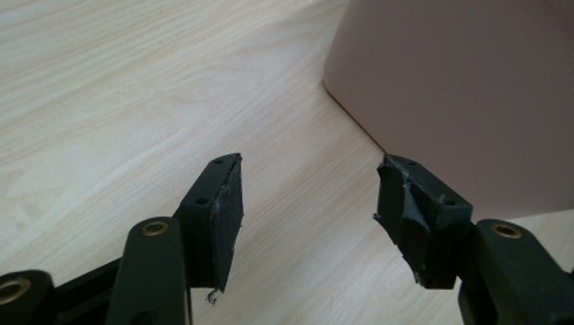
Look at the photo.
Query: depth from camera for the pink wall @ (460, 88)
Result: 13.0 cm
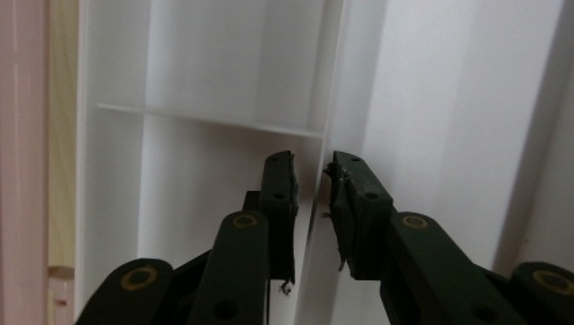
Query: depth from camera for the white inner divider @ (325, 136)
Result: 15.1 cm
